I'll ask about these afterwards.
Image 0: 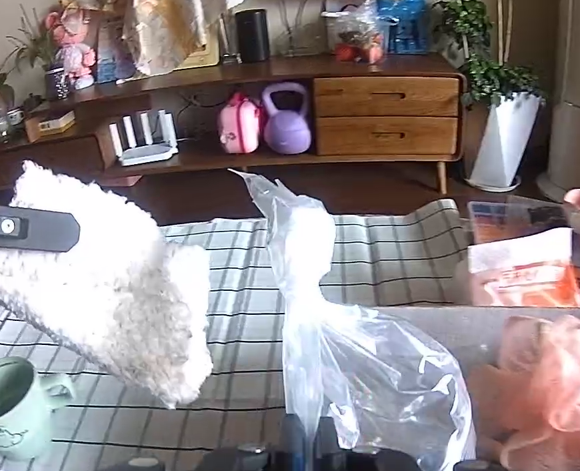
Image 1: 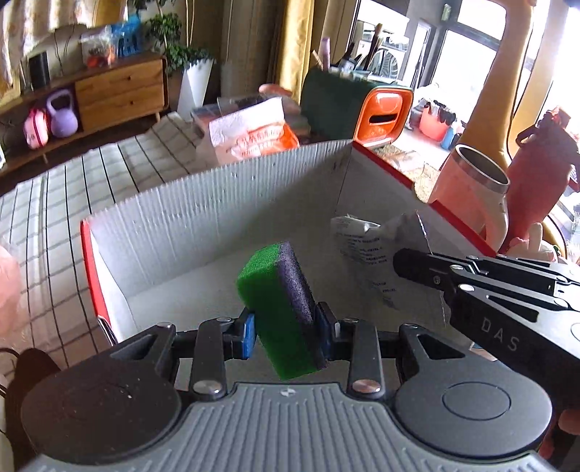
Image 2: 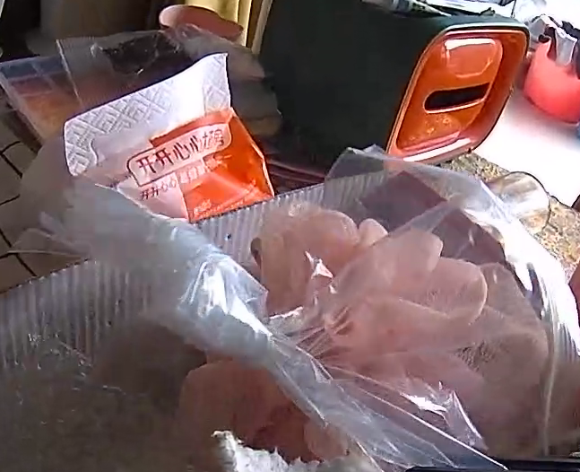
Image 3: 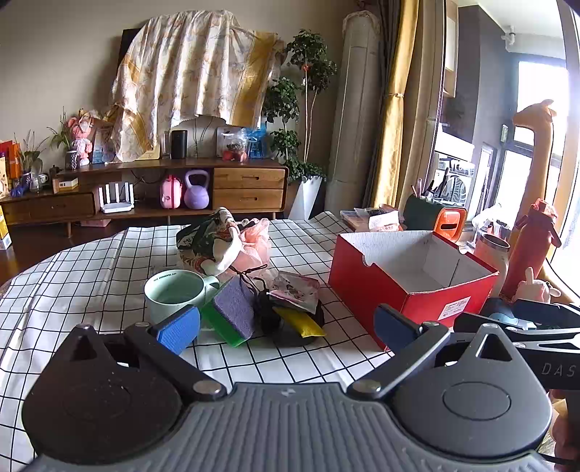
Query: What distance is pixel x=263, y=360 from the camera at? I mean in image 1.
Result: That's 0.21 m.
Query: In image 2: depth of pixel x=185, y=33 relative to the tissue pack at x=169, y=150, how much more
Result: 0.15 m.
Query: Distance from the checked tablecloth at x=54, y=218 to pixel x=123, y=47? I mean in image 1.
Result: Just about 1.52 m.
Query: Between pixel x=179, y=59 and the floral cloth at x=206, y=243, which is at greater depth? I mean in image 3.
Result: Probably pixel x=179, y=59.
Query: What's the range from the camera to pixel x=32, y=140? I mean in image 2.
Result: Estimated at 0.44 m.
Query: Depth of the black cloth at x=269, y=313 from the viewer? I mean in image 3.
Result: It's about 0.41 m away.
